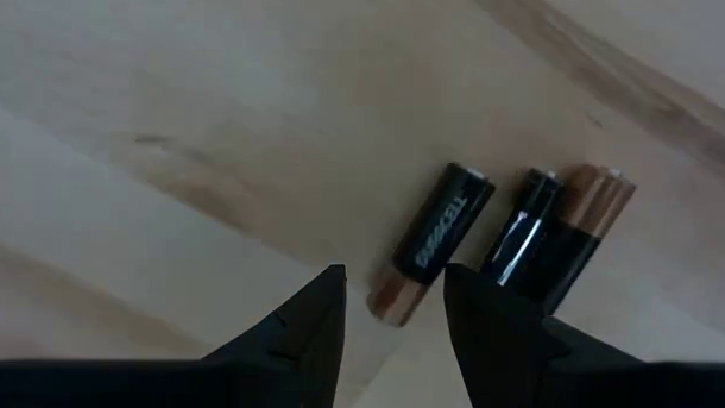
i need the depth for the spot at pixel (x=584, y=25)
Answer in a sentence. The depth is 97 mm.
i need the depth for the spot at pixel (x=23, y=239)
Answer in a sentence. The depth is 123 mm.
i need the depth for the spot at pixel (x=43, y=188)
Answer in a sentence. The depth is 117 mm.
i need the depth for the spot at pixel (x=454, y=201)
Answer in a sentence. The depth is 104 mm.
